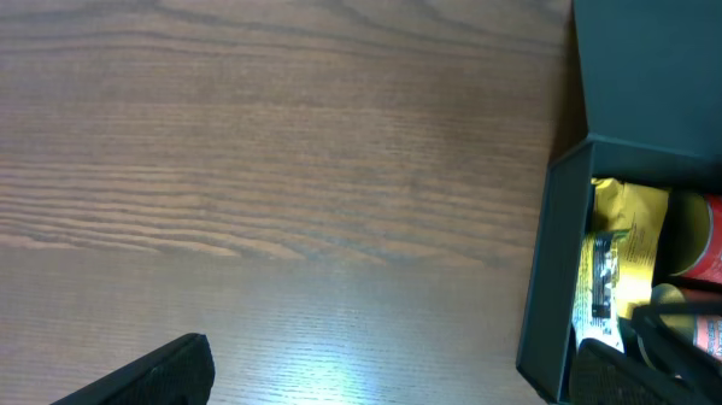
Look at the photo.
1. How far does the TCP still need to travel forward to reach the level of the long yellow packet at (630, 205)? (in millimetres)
213
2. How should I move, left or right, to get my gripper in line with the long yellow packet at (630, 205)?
right
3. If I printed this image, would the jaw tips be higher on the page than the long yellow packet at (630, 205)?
no
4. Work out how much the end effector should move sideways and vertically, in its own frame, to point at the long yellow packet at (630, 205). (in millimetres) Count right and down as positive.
[194, 56]
